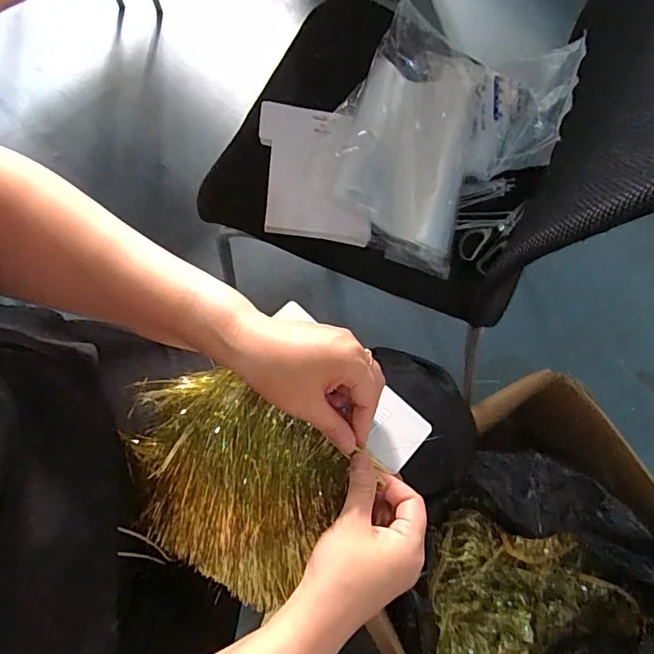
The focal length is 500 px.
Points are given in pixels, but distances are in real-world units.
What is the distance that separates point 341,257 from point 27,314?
1.169 ft

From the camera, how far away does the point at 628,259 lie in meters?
1.082

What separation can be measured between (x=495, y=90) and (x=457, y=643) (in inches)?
31.10

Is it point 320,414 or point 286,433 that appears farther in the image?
point 286,433

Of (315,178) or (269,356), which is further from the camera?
(315,178)

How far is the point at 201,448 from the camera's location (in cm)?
39.5

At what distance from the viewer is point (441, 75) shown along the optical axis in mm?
701

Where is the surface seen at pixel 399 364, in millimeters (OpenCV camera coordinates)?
(68, 35, 458)

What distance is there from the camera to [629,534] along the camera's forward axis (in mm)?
694

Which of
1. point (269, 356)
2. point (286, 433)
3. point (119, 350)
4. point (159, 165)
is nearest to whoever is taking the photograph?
point (269, 356)

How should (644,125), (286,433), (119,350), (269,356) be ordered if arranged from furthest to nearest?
1. (644,125)
2. (119,350)
3. (286,433)
4. (269,356)

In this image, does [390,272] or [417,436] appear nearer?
[417,436]

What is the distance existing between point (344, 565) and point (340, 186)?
0.459 meters

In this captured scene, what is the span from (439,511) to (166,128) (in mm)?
1173

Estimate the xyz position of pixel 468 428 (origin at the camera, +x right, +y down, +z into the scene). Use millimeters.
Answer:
(126, 91, 431)

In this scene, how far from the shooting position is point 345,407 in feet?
1.285

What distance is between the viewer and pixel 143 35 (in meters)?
1.521

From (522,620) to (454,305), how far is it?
498mm

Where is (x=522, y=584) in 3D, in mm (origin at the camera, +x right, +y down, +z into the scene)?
(312, 410, 758)

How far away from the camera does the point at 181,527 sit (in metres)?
0.402

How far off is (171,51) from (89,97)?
0.984 ft

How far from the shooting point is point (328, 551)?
0.319 m

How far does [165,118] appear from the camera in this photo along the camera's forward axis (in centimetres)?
137.1
